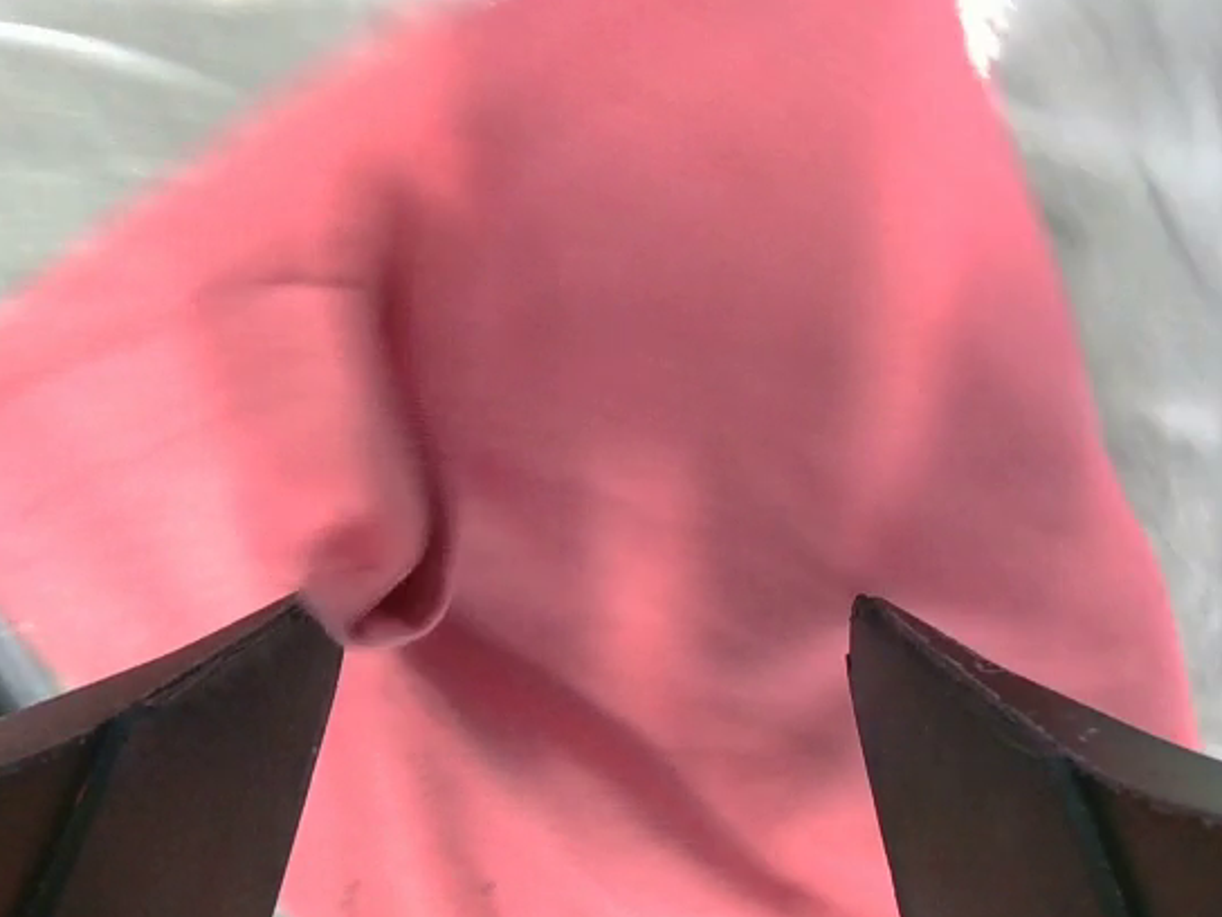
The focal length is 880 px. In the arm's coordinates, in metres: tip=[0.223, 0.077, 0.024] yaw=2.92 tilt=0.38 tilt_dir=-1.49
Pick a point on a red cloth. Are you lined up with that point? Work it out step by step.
Red cloth: at (663, 252)
Going straight down, the gripper lands at: (612, 542)
Error right in the image ≈ 0.008 m
Error up in the image ≈ 0.056 m
Image right, in the arm's axes = (cos(yaw), sin(yaw)) = (cos(2.92), sin(2.92)) = (-0.976, 0.220)
Image up, in the arm's axes = (-sin(yaw), cos(yaw)) = (-0.220, -0.976)
Move = error right * image right + error up * image up = 0.008 * (-0.976, 0.220) + 0.056 * (-0.220, -0.976) = (-0.020, -0.053) m
Goal = tip + move = (0.223, 0.077) + (-0.020, -0.053) = (0.203, 0.024) m
Distance to move = sqrt((-0.020)^2 + (-0.053)^2) = 0.057 m
Lined up (within 0.02 m)? 0.057 >= 0.02, so no
